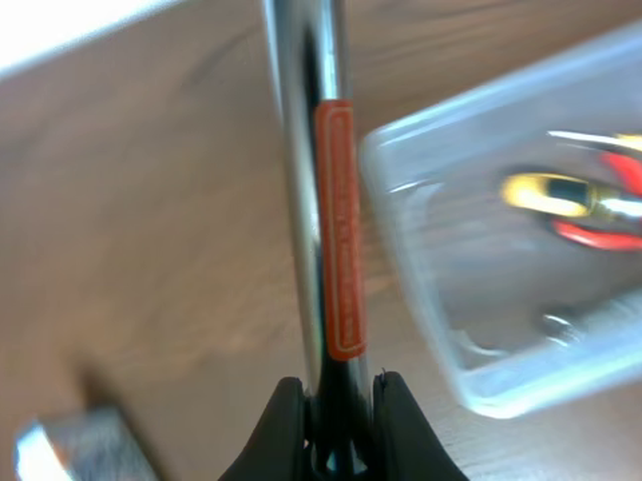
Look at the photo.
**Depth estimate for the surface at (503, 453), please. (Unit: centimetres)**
30.9 centimetres

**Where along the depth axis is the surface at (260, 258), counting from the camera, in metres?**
0.373 metres

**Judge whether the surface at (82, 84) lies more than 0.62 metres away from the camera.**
no

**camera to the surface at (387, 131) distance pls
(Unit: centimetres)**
37.6 centimetres

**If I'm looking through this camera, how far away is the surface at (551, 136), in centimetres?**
34.7 centimetres

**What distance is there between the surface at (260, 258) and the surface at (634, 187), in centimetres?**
31.2 centimetres

